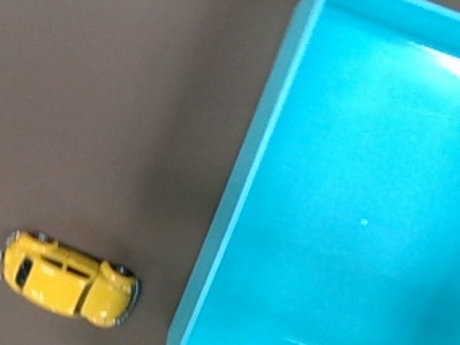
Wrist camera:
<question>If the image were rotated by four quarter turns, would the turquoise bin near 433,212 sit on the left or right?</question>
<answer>right</answer>
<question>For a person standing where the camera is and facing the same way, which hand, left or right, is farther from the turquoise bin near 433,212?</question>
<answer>left</answer>
